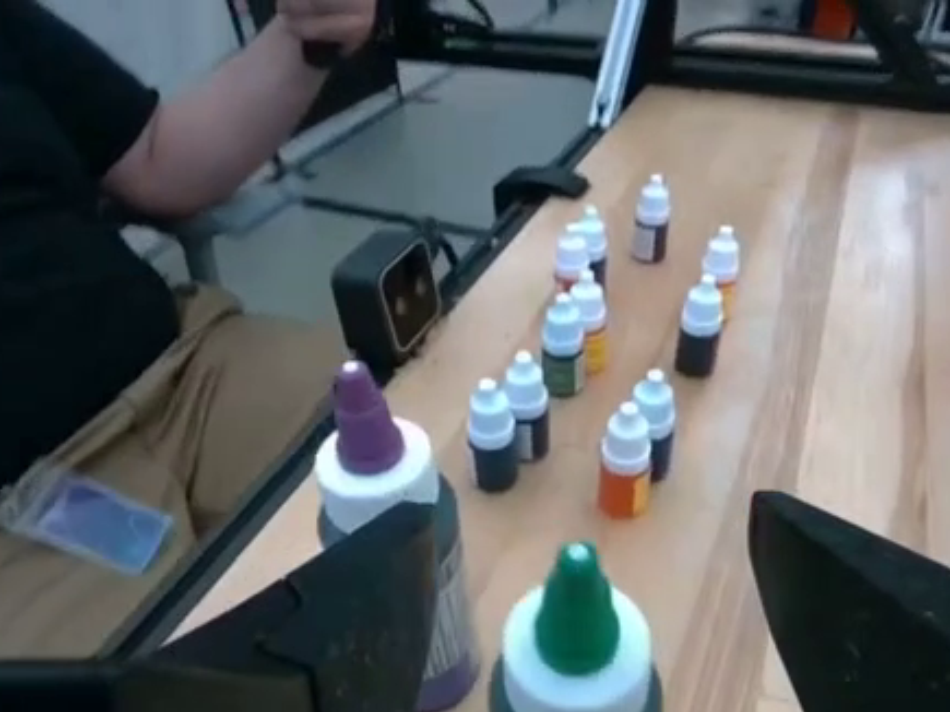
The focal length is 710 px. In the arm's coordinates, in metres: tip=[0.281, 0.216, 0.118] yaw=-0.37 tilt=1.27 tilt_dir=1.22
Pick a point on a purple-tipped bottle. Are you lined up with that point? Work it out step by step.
Purple-tipped bottle: pixel (374, 470)
Going straight down, the gripper lands at: (601, 610)
Gap right in the image: about -0.047 m
Gap up in the image: about 0.039 m
Image right, in the arm's axes = (cos(yaw), sin(yaw)) = (cos(-0.37), sin(-0.37)) = (0.932, -0.362)
Image up, in the arm's axes = (-sin(yaw), cos(yaw)) = (0.362, 0.932)
Move = gap right * image right + gap up * image up = -0.047 * (0.932, -0.362) + 0.039 * (0.362, 0.932) = (-0.030, 0.053) m
Goal = tip + move = (0.281, 0.216) + (-0.030, 0.053) = (0.251, 0.269) m
Distance to move = sqrt((-0.030)^2 + 0.053^2) = 0.061 m
Lined up (within 0.02 m)? 0.061 >= 0.02, so no
